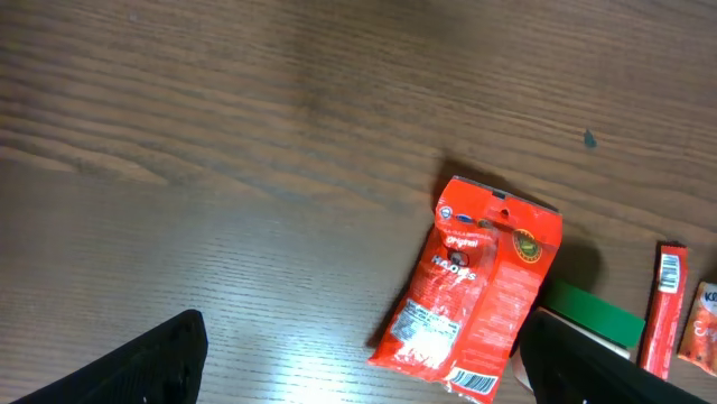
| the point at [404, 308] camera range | 28 cm |
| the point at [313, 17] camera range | 26 cm |
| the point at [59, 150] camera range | 25 cm |
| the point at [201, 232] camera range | 27 cm |
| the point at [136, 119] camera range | 25 cm |
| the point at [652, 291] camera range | 33 cm |
